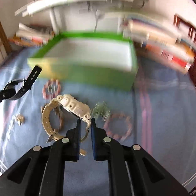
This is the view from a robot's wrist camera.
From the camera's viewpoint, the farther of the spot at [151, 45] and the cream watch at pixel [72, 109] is the spot at [151, 45].
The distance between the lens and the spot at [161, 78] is 25 cm.
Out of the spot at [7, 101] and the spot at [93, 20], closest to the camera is the spot at [7, 101].
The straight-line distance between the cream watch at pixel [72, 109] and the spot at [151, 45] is 31 cm.
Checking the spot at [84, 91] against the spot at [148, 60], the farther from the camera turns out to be the spot at [148, 60].
